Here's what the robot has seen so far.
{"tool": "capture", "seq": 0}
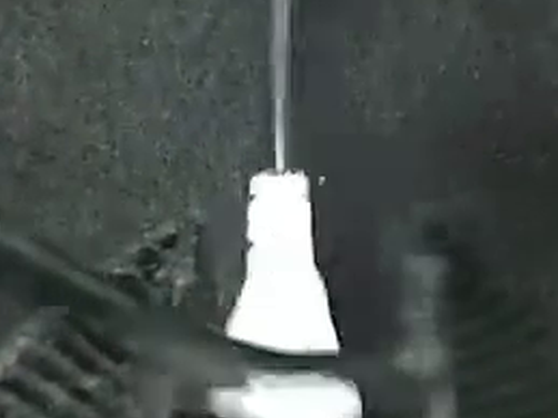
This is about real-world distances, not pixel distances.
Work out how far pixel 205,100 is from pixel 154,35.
1.4 centimetres
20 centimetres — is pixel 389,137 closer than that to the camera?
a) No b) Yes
b
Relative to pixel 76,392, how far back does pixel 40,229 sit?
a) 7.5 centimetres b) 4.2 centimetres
a
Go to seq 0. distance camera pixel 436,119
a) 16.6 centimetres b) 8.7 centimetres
a
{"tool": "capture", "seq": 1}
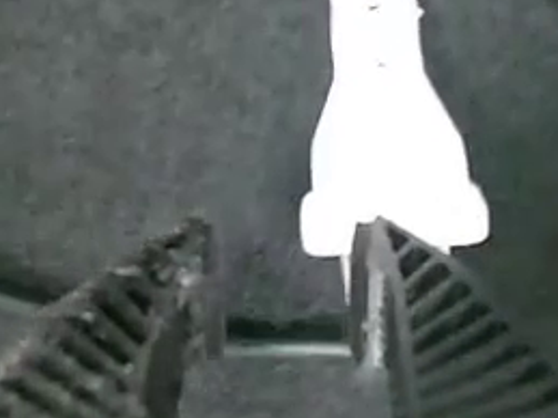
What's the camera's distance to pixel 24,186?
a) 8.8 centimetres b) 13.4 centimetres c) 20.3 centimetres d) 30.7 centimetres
b
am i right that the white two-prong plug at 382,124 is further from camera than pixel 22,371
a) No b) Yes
b
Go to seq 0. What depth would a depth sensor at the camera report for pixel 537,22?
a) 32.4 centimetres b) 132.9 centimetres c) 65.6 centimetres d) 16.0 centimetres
d
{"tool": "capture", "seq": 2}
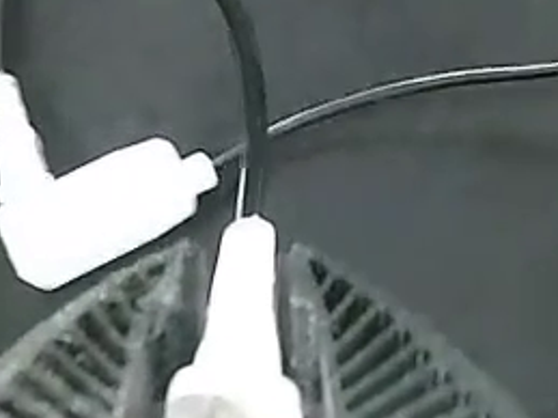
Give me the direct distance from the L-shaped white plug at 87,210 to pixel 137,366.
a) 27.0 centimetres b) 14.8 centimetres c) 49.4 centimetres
b
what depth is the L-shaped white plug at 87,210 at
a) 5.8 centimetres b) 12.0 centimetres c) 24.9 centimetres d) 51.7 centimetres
c
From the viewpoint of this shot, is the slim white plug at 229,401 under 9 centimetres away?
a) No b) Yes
a
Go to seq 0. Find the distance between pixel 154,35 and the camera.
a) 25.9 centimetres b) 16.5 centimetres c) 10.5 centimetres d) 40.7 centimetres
b
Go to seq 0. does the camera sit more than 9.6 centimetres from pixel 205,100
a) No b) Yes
b
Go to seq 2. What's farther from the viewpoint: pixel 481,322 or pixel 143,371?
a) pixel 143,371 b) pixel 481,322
b
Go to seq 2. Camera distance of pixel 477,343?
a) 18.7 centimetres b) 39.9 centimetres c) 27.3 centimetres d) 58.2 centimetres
c
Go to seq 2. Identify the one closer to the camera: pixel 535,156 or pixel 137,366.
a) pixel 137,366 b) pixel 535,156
a
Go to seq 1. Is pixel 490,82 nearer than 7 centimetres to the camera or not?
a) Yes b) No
b
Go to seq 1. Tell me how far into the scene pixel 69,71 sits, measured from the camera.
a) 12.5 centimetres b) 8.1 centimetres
a
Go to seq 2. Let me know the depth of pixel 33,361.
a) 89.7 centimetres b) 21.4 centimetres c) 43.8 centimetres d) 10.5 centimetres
d
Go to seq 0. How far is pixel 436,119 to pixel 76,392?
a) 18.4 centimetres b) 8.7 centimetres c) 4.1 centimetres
b
